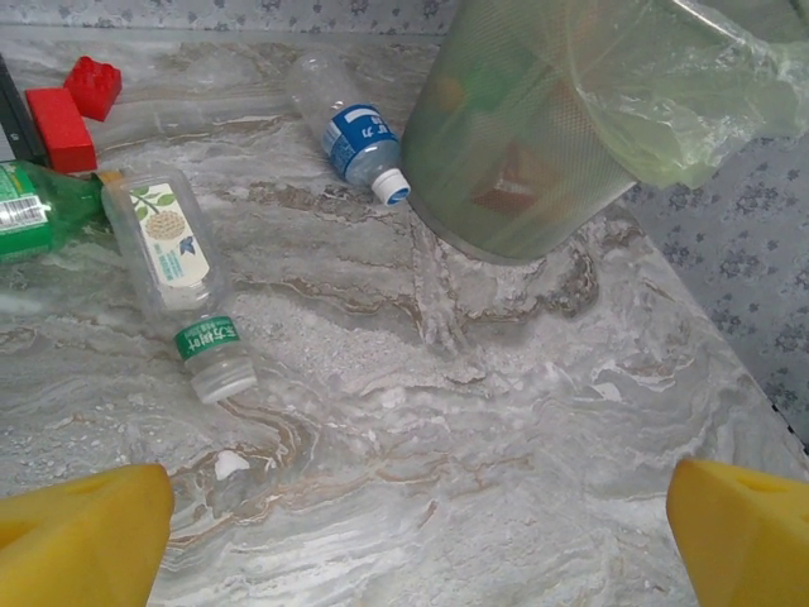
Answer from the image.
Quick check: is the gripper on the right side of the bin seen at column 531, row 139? no
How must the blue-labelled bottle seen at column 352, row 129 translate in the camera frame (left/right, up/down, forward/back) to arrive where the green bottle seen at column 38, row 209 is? left 18.4 cm; down 9.8 cm; back 13.7 cm
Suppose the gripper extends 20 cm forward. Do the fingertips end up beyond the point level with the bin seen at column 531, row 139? no
